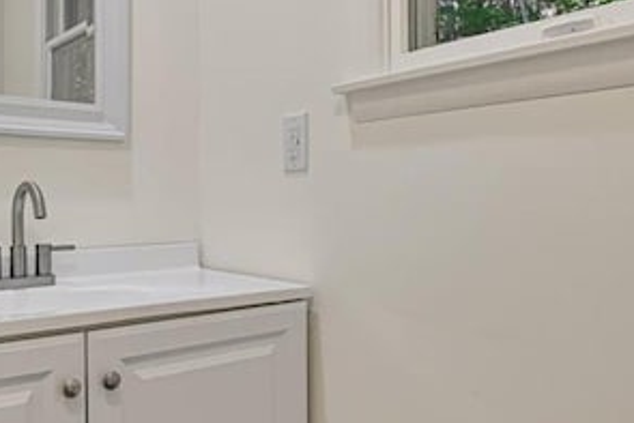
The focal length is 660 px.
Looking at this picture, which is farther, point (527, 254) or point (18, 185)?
point (18, 185)

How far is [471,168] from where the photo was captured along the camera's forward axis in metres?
1.12

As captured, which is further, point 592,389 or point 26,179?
point 26,179

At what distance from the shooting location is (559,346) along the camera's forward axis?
102cm

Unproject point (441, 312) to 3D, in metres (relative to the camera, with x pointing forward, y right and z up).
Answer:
(1.18, 0.22, -0.18)

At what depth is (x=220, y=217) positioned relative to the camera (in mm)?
1720

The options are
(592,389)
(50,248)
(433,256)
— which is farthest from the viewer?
(50,248)

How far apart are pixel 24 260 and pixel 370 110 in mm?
834

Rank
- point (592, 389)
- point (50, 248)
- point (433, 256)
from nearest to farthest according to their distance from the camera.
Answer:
point (592, 389), point (433, 256), point (50, 248)

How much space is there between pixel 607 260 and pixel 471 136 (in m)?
0.30

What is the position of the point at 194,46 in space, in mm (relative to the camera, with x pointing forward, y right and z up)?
(1805, -338, 455)

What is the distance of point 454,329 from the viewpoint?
3.82ft

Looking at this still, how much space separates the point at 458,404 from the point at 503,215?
34 cm

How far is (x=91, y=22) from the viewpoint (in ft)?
5.29

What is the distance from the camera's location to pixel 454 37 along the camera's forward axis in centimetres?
122

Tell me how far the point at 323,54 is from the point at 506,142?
50 cm

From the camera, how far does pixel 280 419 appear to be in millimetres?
1363

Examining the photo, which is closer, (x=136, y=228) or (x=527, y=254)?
(x=527, y=254)

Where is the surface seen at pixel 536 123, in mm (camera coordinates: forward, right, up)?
(1032, 337, 136)

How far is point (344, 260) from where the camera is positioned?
4.46 ft

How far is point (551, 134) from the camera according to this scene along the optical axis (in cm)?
101

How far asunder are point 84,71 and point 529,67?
1.08 meters

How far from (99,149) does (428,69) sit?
90 cm
